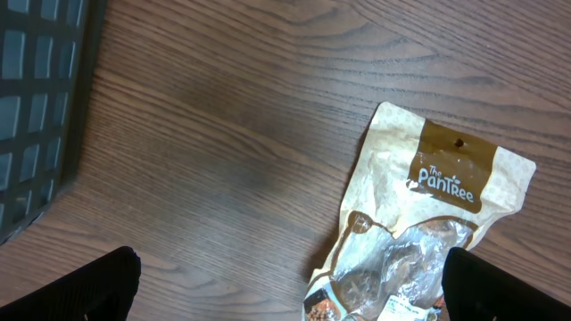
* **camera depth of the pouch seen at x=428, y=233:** 25.6 cm
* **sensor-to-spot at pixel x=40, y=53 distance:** 17.9 cm
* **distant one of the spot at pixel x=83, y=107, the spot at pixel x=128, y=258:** the spot at pixel x=83, y=107
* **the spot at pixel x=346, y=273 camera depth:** 27.4 cm
